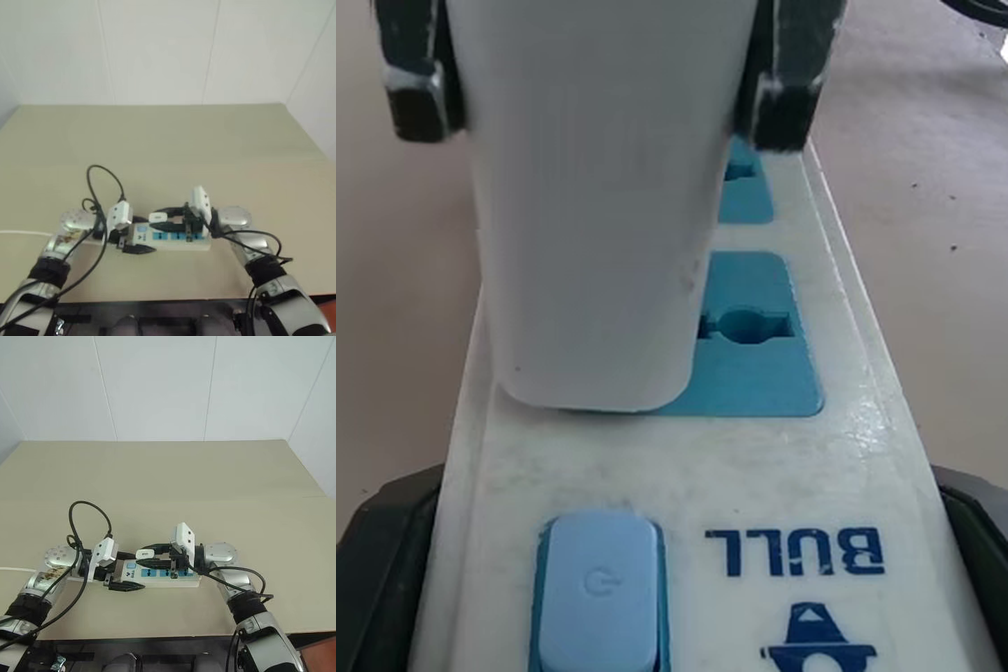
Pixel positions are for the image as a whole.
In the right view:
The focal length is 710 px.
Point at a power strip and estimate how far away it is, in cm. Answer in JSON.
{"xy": [746, 594], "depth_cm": 7.4}
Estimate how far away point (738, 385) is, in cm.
9.3
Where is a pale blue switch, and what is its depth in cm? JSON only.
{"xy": [598, 600], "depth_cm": 7.0}
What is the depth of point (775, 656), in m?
0.070
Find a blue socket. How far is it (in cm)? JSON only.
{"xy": [761, 332], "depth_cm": 10.4}
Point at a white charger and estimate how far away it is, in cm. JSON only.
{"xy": [588, 195], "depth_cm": 6.4}
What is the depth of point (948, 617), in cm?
7.2
